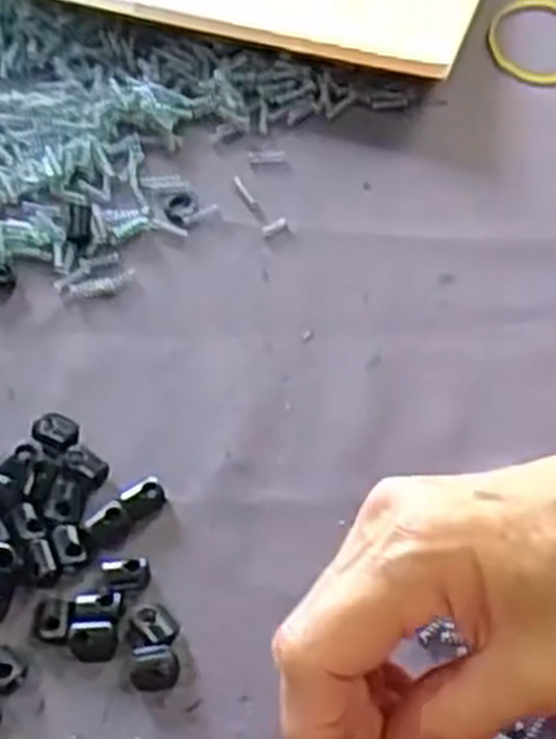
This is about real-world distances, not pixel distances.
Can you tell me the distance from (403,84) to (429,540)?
0.272 metres

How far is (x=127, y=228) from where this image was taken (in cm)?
41.6

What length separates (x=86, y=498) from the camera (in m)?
0.351

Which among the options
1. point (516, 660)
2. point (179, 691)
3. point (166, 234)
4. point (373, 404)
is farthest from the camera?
point (166, 234)

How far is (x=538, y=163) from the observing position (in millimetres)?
423

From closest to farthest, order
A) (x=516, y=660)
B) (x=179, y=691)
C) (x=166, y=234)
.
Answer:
1. (x=516, y=660)
2. (x=179, y=691)
3. (x=166, y=234)

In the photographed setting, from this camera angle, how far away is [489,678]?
230 mm

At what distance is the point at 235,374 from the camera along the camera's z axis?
379 millimetres

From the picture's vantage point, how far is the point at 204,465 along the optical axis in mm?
357

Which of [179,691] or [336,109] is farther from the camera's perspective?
[336,109]

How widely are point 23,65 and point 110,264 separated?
11.8cm

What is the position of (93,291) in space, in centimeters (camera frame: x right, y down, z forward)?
(-7.0, -2.9, 40.3)

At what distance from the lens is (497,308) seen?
1.271 feet

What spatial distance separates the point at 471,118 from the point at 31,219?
18.7 cm

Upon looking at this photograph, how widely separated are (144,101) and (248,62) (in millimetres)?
47

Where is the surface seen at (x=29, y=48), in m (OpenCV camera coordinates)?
(-0.107, -0.138, 0.474)

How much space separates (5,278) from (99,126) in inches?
3.20

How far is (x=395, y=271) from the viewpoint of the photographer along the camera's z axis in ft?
1.312

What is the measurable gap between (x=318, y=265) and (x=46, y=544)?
0.494ft

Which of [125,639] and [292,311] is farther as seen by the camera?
[292,311]

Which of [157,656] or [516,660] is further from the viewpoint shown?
[157,656]

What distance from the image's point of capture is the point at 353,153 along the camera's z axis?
43.3 cm

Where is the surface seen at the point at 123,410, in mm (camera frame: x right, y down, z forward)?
(-56, 16, 372)
